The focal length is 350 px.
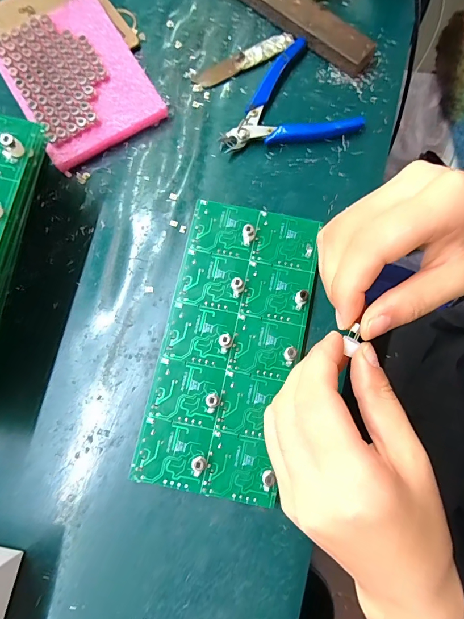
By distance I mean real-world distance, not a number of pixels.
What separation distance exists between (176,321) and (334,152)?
0.205 meters

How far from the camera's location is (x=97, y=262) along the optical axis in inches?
12.08

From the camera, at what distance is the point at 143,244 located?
309 millimetres

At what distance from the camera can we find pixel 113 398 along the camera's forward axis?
10.93 inches

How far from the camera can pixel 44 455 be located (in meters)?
0.272

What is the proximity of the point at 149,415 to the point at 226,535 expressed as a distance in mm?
103

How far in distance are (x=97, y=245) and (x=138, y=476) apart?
7.38 inches

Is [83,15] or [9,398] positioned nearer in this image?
[9,398]

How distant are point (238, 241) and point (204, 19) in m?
0.242

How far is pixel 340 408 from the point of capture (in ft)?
0.461

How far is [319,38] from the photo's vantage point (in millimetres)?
335

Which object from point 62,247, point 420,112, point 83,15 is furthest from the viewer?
point 420,112

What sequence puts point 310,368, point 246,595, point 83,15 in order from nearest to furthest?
point 310,368
point 246,595
point 83,15

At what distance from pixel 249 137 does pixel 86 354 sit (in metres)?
0.230

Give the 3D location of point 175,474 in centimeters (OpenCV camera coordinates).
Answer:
(-4.0, 12.1, 25.1)

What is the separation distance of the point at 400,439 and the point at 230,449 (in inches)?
5.32

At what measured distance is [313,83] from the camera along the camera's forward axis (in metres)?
0.343

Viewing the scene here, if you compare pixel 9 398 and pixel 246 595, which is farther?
pixel 9 398

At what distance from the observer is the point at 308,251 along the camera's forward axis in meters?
0.287

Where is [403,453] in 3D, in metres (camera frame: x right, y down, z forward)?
(0.077, 0.065, 0.148)

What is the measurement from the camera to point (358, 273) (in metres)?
0.158

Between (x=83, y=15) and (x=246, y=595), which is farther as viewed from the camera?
(x=83, y=15)

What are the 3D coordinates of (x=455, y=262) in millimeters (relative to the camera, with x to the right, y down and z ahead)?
(107, -21, 162)
